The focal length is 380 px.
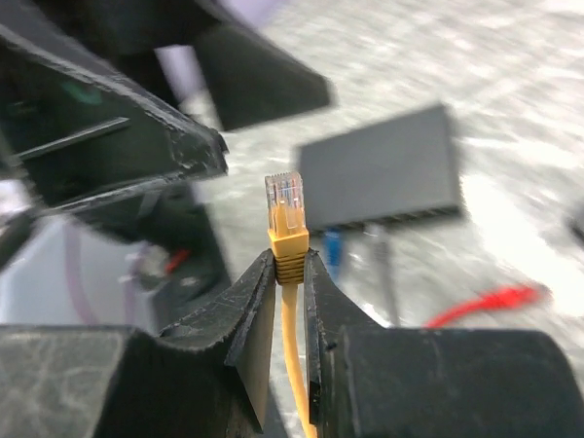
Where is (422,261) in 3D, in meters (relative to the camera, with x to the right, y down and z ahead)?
(0.109, 0.035, 0.315)

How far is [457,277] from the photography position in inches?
11.59

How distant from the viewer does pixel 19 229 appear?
0.77m

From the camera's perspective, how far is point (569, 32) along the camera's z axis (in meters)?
0.31

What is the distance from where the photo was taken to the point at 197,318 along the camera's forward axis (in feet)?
0.28

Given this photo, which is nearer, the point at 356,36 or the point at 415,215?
the point at 415,215

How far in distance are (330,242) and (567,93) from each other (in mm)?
230

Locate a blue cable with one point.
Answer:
(333,249)

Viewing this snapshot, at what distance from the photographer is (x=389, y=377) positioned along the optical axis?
32 millimetres

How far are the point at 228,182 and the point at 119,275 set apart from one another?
22.0cm

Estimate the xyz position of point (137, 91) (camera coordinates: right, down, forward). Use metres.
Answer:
(-0.048, -0.040, 0.118)

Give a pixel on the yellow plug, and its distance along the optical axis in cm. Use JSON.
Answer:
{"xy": [286, 213], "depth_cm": 13.8}

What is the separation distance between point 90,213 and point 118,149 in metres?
0.30

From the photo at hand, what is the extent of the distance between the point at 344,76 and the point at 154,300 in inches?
14.33

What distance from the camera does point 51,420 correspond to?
0.03 m

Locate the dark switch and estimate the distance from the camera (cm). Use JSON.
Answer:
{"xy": [379, 181], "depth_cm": 33.9}

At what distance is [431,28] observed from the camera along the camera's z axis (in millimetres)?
399

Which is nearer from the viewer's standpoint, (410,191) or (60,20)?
(60,20)

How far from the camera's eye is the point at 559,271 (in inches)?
10.12

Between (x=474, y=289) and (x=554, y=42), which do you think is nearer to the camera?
(x=474, y=289)
